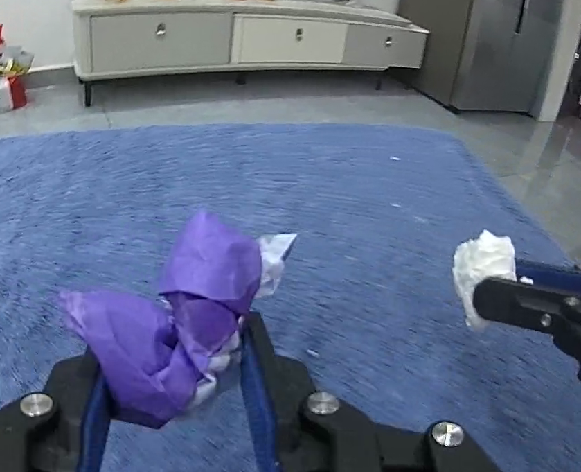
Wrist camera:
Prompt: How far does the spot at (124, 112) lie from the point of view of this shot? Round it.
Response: 59 inches

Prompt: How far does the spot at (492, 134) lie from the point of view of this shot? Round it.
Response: 81 inches

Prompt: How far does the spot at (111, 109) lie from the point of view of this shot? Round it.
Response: 59 inches

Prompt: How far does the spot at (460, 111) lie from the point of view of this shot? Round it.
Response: 88 inches

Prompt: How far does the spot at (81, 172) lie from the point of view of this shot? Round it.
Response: 14 inches

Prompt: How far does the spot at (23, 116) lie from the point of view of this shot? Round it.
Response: 54 inches

